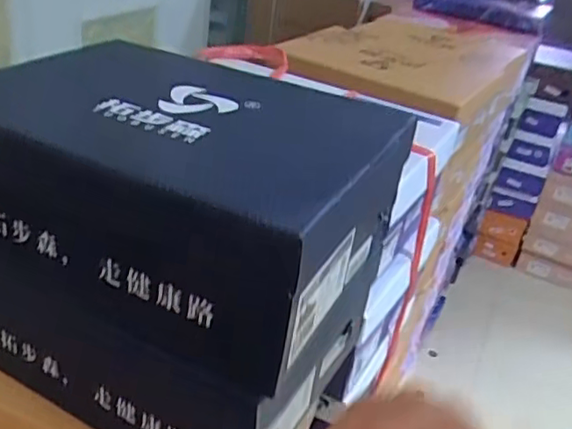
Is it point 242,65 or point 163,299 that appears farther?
point 242,65

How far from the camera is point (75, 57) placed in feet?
1.790

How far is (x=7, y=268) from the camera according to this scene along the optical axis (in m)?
0.410

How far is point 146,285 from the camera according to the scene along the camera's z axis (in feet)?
1.164

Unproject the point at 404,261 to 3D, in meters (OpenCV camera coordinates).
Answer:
(0.129, 0.052, 0.667)

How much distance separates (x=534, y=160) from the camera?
244.3 cm

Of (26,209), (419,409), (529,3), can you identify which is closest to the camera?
(419,409)

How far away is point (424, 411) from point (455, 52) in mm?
1066

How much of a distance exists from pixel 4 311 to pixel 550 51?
208.9 centimetres

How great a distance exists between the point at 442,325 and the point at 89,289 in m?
1.976

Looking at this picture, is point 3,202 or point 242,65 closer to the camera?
point 3,202

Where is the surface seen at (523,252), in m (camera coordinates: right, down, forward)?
(0.968, 0.157, 2.527)

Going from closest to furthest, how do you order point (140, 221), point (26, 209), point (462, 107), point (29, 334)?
point (140, 221)
point (26, 209)
point (29, 334)
point (462, 107)

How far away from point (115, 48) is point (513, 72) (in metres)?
0.900

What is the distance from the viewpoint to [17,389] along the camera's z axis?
46.6 centimetres

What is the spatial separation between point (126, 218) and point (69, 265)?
0.073 m

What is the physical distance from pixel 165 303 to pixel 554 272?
2442mm

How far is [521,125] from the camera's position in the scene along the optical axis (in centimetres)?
222.8

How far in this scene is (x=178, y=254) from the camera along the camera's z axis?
1.088ft

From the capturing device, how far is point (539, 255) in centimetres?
250.7

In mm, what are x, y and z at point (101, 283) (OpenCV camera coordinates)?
(-118, 44, 371)

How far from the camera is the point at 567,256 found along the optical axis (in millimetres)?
2462

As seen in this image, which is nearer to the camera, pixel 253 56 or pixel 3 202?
pixel 3 202
